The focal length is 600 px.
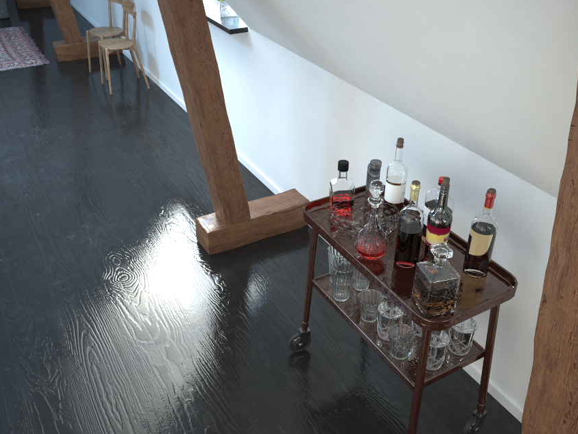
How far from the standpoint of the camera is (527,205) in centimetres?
200

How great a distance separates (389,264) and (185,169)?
233 centimetres

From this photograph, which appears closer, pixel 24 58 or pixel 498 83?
pixel 498 83

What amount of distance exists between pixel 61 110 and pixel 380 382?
3.58 meters

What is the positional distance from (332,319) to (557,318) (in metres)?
1.73

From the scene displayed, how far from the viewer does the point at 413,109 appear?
228 centimetres

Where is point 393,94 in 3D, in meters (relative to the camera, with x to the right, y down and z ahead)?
(0.40, -0.47, 2.32)

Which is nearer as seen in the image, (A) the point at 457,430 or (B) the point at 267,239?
(A) the point at 457,430

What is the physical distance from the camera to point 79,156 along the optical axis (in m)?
4.20

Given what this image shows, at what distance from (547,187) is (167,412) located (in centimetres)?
162

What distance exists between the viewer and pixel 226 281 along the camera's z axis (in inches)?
120

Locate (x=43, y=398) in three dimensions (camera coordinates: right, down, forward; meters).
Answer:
(-0.97, 0.72, 2.44)

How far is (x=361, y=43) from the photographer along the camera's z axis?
207 centimetres

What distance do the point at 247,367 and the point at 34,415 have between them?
2.75ft

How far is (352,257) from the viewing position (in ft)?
6.56

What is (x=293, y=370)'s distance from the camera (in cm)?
255

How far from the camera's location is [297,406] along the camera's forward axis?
2.39 meters

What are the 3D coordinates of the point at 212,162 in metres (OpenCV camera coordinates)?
(-0.37, -0.27, 2.97)

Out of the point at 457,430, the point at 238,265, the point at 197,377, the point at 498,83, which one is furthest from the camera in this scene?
the point at 238,265

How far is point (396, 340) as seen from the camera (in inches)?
81.9

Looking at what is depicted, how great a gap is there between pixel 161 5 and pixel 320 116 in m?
0.93

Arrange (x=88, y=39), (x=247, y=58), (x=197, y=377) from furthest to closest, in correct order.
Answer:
1. (x=88, y=39)
2. (x=247, y=58)
3. (x=197, y=377)

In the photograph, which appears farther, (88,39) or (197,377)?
(88,39)
